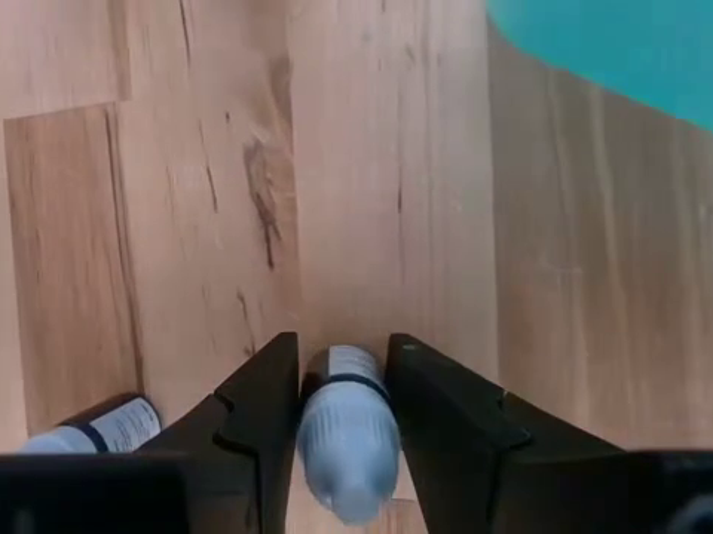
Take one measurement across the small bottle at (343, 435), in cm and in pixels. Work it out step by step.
True size ~ 1.7 cm
Edge pixels: (297, 435), (398, 435)
Size in the image = 398 - 297 = 101 px
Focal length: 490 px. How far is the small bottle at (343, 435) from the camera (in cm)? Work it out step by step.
Depth = focal length * true size / size in the image = 490 * 1.7 / 101 = 8.2 cm
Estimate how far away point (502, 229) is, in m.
0.10
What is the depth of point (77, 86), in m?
0.13
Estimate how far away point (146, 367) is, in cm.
12.8
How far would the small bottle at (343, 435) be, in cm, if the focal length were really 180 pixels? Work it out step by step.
Depth = focal length * true size / size in the image = 180 * 1.7 / 101 = 3.0 cm
